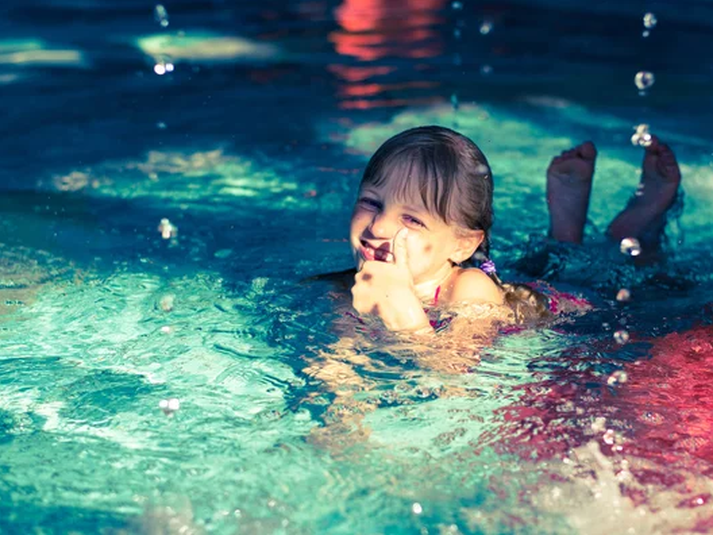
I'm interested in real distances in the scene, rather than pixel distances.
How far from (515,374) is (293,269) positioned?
107cm

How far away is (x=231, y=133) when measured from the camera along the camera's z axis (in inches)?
197

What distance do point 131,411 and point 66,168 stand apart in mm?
2344

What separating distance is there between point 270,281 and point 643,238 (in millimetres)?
1311

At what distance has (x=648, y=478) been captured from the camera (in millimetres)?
2034

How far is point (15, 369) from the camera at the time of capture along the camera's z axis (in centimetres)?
259

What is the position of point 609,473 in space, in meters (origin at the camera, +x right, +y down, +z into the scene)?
(0.50, 0.41, 2.05)

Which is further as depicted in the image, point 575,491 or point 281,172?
point 281,172

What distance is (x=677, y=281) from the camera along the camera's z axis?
3.34m

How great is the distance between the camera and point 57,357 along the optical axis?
2.67m

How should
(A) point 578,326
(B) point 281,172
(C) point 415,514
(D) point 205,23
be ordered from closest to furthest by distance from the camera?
(C) point 415,514, (A) point 578,326, (B) point 281,172, (D) point 205,23

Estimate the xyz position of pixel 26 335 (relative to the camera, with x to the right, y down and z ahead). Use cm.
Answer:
(-89, 18, 280)

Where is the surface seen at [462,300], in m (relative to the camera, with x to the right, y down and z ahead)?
(0.28, 0.09, 2.74)

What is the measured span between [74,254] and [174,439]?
1389 mm

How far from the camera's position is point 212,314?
2963 mm

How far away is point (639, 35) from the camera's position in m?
6.76

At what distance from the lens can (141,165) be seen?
15.0ft

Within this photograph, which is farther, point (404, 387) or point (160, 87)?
point (160, 87)

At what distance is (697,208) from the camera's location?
4.20 m

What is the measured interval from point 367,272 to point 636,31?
5018 millimetres

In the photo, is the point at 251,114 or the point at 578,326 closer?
the point at 578,326

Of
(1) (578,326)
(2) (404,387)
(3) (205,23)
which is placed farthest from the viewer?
(3) (205,23)

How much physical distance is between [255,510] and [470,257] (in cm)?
115
